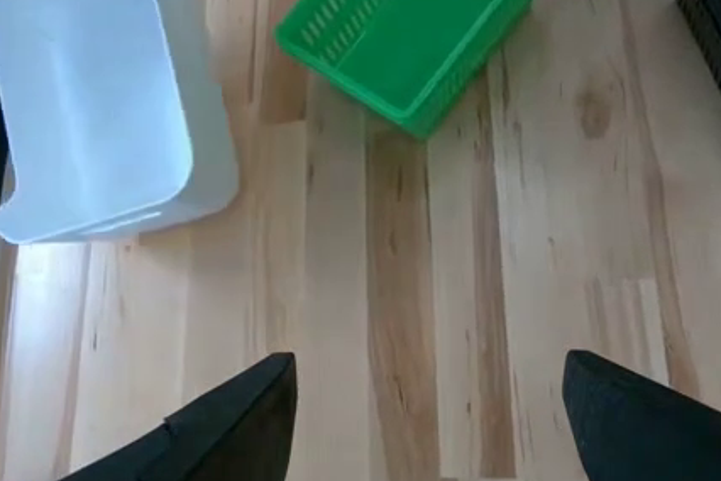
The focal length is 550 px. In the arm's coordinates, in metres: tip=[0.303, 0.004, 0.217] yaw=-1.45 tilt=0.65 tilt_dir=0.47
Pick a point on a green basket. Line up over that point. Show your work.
Green basket: pixel (396, 34)
Spot straight below the gripper: (504, 410)
Gap right in the image ≈ -0.062 m
Gap up in the image ≈ 0.264 m
Image right, in the arm's axes = (cos(yaw), sin(yaw)) = (cos(-1.45), sin(-1.45)) = (0.121, -0.993)
Image up, in the arm's axes = (-sin(yaw), cos(yaw)) = (0.993, 0.121)
Move = gap right · image right + gap up · image up = -0.062 · (0.121, -0.993) + 0.264 · (0.993, 0.121) = (0.255, 0.094) m
Target = tip + move = (0.303, 0.004) + (0.255, 0.094) = (0.558, 0.098) m
Distance to move = √(0.255² + 0.094²) = 0.272 m
Lined up before the move (within 0.02 m)? 0.272 ≥ 0.02, so no
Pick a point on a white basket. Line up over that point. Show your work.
White basket: pixel (110, 95)
Spot straight below the gripper: (504, 410)
Gap right in the image ≈ -0.282 m
Gap up in the image ≈ 0.237 m
Image right, in the arm's axes = (cos(yaw), sin(yaw)) = (cos(-1.45), sin(-1.45)) = (0.121, -0.993)
Image up, in the arm's axes = (-sin(yaw), cos(yaw)) = (0.993, 0.121)
Move = gap right · image right + gap up · image up = -0.282 · (0.121, -0.993) + 0.237 · (0.993, 0.121) = (0.201, 0.309) m
Target = tip + move = (0.303, 0.004) + (0.201, 0.309) = (0.504, 0.313) m
Distance to move = √(0.201² + 0.309²) = 0.369 m
Lined up before the move (within 0.02 m)? 0.369 ≥ 0.02, so no
